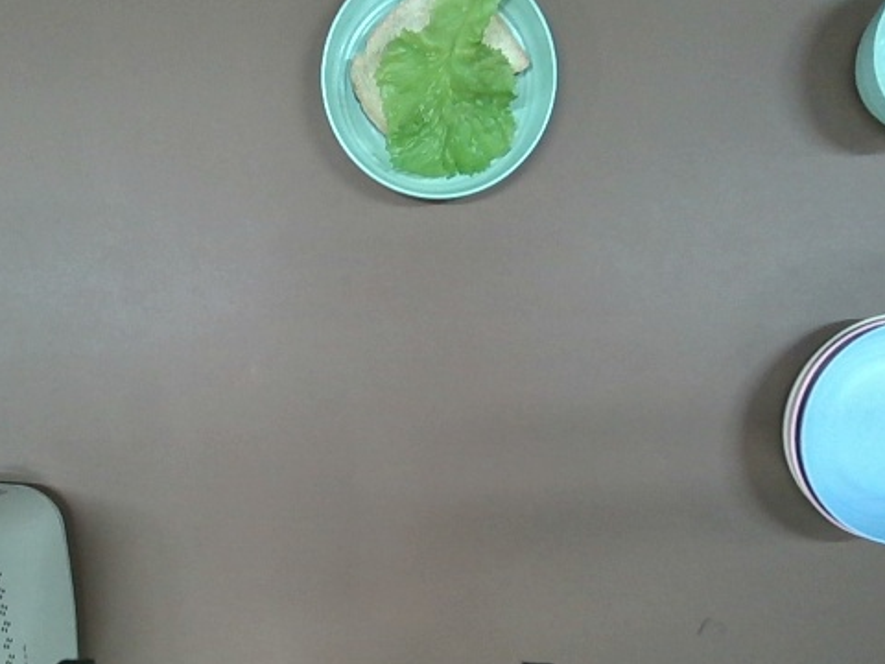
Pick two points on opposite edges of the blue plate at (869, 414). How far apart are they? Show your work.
True size ≈ 18.7 cm
Opposite edges: (867, 332), (867, 537)
Size in pixels = 537 − 332 = 205 px
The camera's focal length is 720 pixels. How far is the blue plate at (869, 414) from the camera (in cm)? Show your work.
Depth = focal length × true size ÷ size in pixels = 720 × 18.7 ÷ 205 = 65.7 cm
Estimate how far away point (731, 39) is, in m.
0.617
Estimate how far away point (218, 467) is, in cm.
66.6
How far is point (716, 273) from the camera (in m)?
0.645
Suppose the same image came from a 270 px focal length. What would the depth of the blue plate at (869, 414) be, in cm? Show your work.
Depth = focal length × true size ÷ size in pixels = 270 × 18.7 ÷ 205 = 24.6 cm
